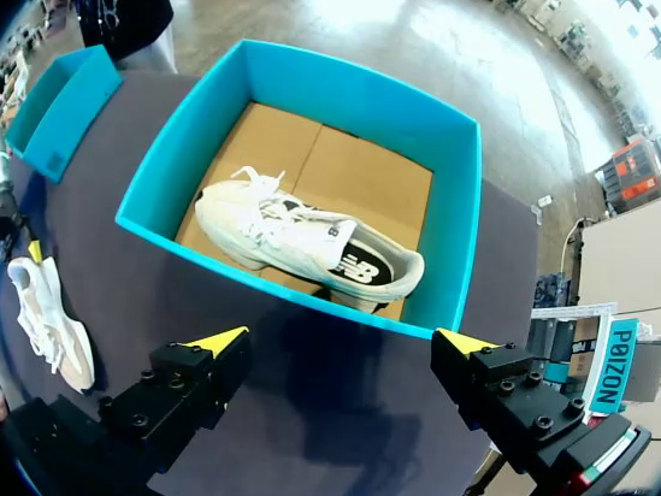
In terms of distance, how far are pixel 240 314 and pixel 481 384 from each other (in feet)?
1.050

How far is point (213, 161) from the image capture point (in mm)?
357

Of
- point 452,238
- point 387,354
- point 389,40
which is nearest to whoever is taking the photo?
point 452,238

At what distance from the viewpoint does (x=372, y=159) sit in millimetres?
397

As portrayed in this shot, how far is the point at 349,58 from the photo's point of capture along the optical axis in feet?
4.833

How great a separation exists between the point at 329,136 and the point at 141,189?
0.298 meters

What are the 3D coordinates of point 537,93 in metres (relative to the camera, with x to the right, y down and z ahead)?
(2.607, -1.960, 1.935)

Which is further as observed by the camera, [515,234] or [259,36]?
[259,36]

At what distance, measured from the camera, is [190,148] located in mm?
285

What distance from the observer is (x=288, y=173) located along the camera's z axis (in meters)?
0.373

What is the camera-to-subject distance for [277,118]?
0.386 meters

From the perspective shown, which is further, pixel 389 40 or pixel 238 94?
pixel 389 40

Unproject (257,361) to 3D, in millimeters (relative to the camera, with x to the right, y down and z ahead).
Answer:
(-103, 158, 318)

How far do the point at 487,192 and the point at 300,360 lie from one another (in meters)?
0.463

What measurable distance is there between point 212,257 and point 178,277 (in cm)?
6.4

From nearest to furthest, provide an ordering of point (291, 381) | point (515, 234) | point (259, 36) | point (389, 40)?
point (291, 381)
point (515, 234)
point (259, 36)
point (389, 40)

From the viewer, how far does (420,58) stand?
161.0 centimetres

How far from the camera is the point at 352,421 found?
1.038 ft

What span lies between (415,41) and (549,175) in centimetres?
176.5

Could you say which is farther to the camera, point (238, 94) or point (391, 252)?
point (238, 94)

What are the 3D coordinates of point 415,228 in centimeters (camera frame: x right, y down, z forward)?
(13.6, -3.1, 38.7)

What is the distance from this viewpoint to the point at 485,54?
6.144ft

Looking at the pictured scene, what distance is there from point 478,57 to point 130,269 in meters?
3.226
